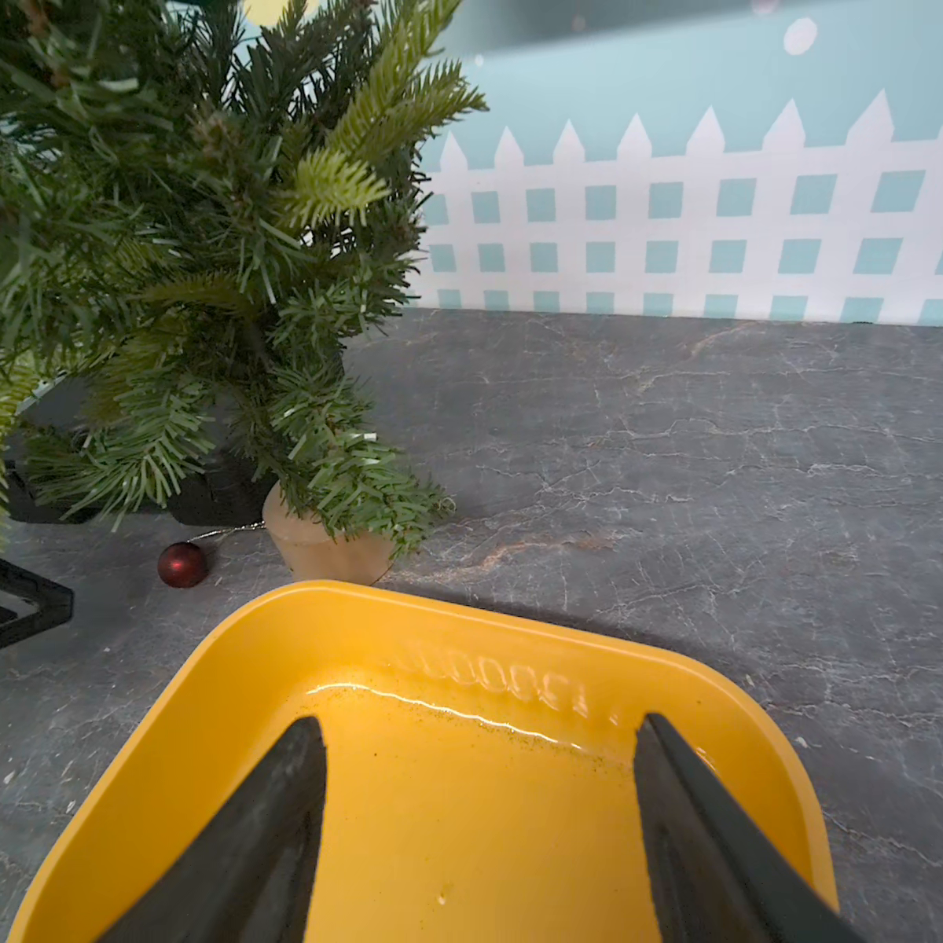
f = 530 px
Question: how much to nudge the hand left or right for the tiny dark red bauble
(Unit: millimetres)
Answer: Roughly 199 mm to the left for the tiny dark red bauble.

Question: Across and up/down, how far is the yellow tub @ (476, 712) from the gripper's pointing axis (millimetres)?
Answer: In the gripper's own frame, pointing the fingers straight at the yellow tub @ (476, 712) calls for a shift of 5 mm to the left and 134 mm down.

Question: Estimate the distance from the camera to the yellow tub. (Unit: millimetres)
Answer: Its depth is about 261 mm.

